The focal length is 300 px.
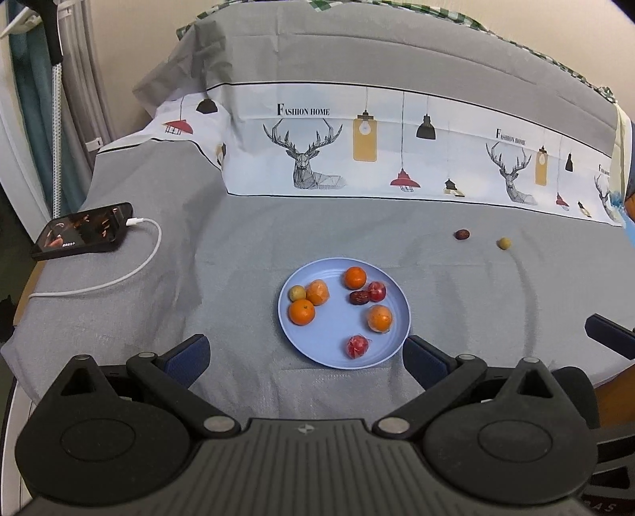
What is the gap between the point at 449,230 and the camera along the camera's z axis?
60.9 cm

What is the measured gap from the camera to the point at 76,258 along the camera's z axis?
27.2cm

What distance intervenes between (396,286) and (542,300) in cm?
34.2

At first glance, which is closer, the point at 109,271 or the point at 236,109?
the point at 109,271

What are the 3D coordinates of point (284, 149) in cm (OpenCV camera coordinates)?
(-8.0, -26.7, 69.7)

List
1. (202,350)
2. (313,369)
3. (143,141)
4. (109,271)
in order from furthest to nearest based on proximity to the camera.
(143,141), (313,369), (109,271), (202,350)

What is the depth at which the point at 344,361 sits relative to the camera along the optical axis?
0.392 m

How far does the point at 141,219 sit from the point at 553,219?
3.288ft

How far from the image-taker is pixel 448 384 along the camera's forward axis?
7.6 centimetres

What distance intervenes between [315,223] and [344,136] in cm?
26.6

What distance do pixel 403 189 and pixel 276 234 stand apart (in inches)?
13.53

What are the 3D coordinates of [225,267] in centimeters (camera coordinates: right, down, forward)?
(-15.6, 1.6, 48.9)

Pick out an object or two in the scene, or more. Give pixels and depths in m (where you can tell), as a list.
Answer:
- small yellow fruit (504, 243): 0.581 m
- black phone (84, 237): 0.283 m
- wrapped red fruit (357, 345): 0.385 m
- small yellowish fruit (297, 293): 0.439 m
- deer-and-lamp printed band (397, 159)
- dark date (359, 297): 0.455 m

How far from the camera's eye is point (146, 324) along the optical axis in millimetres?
289

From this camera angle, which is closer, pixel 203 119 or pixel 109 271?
pixel 109 271

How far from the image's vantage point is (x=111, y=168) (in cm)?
42.2

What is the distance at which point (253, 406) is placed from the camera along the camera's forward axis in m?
0.337

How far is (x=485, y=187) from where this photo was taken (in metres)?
0.735
